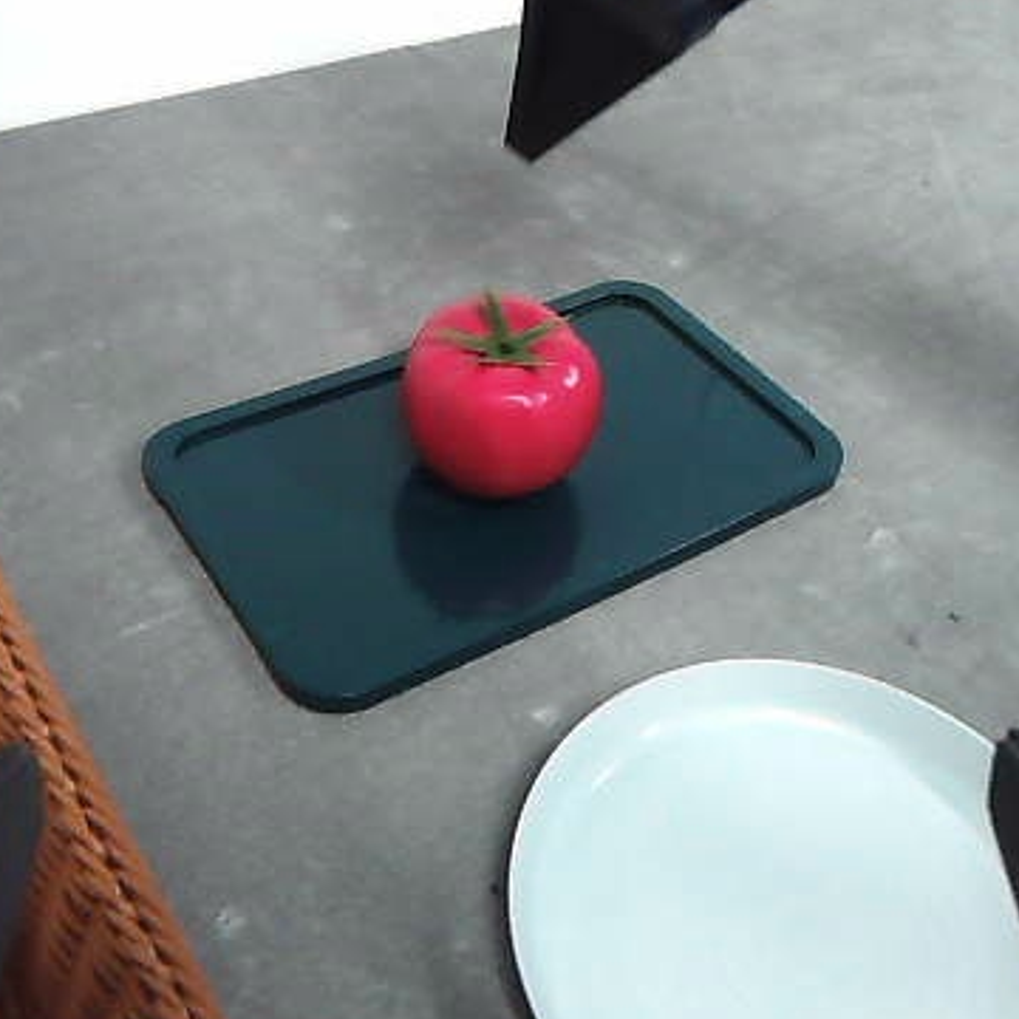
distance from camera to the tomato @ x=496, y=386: 49.0 cm
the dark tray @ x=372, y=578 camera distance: 48.8 cm
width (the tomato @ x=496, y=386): 7.8 cm
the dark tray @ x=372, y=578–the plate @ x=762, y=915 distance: 18.6 cm
